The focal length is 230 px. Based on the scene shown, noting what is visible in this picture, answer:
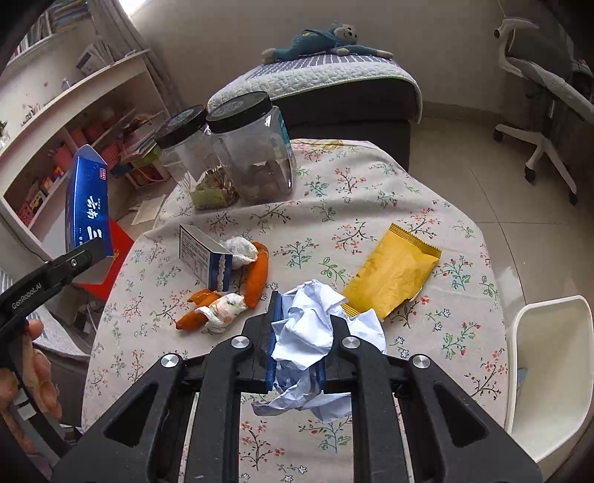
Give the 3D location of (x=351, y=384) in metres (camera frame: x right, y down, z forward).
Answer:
(0.018, 0.048, 0.066)

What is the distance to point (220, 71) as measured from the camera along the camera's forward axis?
0.902 m

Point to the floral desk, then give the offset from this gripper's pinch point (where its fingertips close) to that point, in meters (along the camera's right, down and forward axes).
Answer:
(371, 193), offset (0.102, -0.105, 0.173)

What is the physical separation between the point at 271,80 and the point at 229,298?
52.6 centimetres

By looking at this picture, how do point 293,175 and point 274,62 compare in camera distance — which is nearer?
point 293,175

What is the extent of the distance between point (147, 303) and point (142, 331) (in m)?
0.047

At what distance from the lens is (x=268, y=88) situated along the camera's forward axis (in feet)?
1.560

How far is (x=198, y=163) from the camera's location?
1.000 feet

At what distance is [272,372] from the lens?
0.071 meters

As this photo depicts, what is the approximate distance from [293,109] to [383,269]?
46.4 cm

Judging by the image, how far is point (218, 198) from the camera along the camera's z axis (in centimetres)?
36.4

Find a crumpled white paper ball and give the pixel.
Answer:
(308, 334)

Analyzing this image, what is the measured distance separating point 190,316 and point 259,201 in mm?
197

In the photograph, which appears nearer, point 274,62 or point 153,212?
point 274,62

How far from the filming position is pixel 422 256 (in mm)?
236

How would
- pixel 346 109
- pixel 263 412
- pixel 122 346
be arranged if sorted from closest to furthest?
pixel 263 412, pixel 122 346, pixel 346 109

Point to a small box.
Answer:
[204,260]

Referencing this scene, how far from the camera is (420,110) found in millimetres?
438

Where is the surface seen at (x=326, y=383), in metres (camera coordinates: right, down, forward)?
(0.010, 0.047, 0.066)

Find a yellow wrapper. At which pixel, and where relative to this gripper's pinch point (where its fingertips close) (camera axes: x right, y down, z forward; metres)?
[390,275], offset (0.094, -0.003, 0.091)

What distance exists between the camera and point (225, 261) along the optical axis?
0.259m
